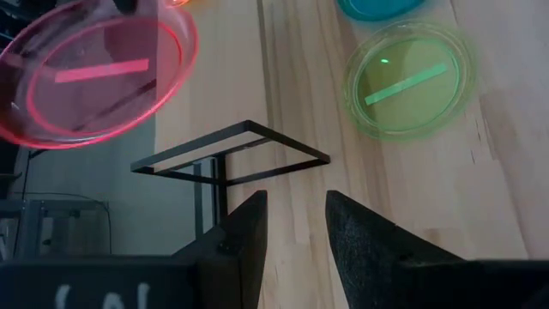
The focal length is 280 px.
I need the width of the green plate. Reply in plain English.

The span of the green plate from edge to edge is 15.3 cm.

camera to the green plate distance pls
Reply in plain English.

From the lens, the green plate is about 35.0 cm away.

